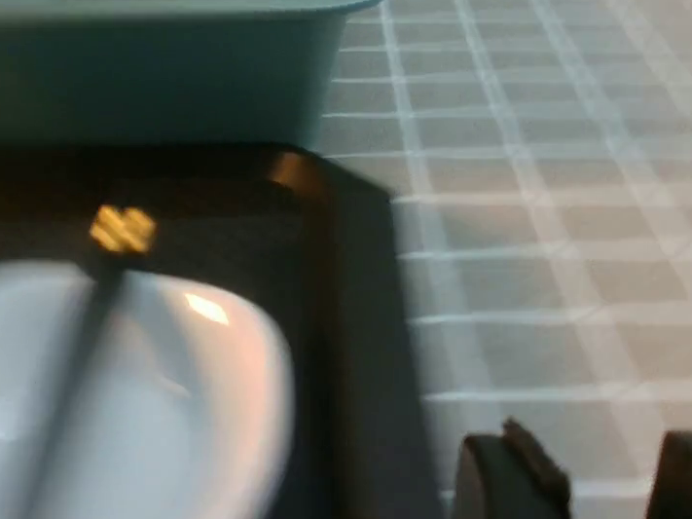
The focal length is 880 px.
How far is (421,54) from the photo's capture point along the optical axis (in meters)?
0.512

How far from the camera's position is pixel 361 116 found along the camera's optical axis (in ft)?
1.495

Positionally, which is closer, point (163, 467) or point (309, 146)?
point (163, 467)

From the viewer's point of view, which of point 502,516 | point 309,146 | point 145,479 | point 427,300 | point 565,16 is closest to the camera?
point 502,516

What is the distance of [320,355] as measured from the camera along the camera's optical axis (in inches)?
12.30

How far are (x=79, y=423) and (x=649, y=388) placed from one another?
18.8 cm

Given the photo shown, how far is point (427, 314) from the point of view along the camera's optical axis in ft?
1.104

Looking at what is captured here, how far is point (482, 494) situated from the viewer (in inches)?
3.84

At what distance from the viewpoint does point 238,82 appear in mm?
373

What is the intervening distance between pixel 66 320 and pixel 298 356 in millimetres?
82

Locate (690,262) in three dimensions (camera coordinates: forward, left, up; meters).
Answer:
(0.362, -0.133, -0.001)

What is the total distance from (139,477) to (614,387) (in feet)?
0.525

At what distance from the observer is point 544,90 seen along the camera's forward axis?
0.478 meters

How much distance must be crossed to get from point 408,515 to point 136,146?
23.3cm

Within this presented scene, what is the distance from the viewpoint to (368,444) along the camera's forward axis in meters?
0.258

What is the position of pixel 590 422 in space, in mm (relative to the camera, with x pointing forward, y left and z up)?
(295, -78, -52)

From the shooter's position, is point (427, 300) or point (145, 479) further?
point (427, 300)

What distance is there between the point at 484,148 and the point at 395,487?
22.5cm

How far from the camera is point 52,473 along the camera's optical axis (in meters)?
0.261

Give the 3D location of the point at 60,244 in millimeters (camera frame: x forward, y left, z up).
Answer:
(363, 120, 6)

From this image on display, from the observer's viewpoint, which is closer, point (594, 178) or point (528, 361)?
point (528, 361)

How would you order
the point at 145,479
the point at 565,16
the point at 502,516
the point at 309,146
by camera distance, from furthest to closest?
the point at 565,16, the point at 309,146, the point at 145,479, the point at 502,516

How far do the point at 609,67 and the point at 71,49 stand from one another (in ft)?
0.961
